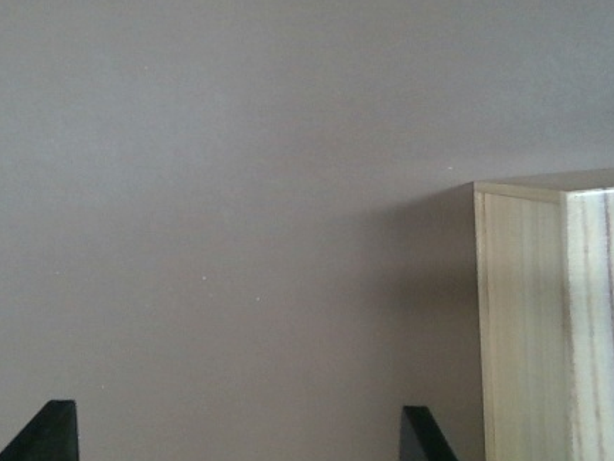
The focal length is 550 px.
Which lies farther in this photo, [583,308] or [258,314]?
[258,314]

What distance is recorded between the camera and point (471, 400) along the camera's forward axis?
25.89 inches

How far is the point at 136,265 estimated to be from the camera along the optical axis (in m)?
0.633

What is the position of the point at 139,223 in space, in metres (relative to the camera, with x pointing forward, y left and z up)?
(0.627, 0.194, 0.008)

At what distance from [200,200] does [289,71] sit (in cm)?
17.6

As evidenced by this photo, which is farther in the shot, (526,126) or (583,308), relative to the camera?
(526,126)

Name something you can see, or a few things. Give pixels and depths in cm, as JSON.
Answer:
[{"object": "cabinet", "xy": [610, 352], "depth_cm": 42.9}]

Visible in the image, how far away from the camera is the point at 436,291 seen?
2.106 feet

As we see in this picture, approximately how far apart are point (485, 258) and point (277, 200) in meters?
0.240

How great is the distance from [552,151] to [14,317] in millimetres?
652

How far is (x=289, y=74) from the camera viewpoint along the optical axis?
0.610m

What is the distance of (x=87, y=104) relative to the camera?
2.000 feet

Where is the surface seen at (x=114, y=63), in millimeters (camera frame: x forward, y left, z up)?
(605, 217, 188)

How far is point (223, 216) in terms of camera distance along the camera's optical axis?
628 mm

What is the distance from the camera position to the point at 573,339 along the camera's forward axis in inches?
16.86

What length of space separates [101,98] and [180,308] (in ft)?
0.845

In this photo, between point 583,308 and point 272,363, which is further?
point 272,363

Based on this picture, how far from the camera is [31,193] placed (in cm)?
62.1
